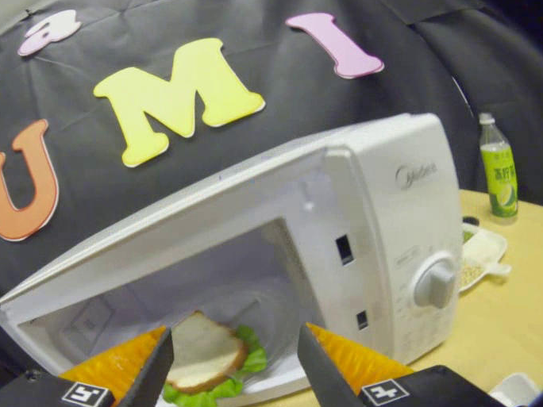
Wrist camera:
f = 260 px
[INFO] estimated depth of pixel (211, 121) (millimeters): 540
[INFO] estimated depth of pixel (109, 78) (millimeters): 474
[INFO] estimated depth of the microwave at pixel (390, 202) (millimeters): 131
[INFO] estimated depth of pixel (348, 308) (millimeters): 174
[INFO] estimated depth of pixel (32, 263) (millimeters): 433
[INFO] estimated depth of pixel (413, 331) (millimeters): 162
